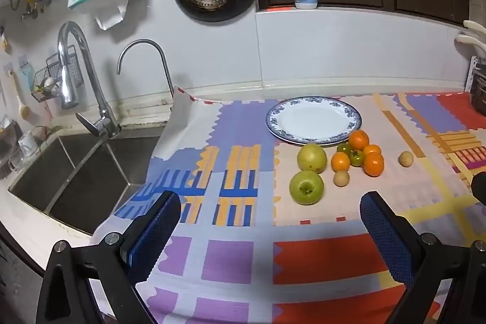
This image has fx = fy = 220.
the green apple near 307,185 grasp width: 4.9 cm
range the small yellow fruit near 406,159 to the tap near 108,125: 78.2 cm
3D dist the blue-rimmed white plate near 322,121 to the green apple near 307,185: 23.7 cm
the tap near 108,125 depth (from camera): 54.6 cm
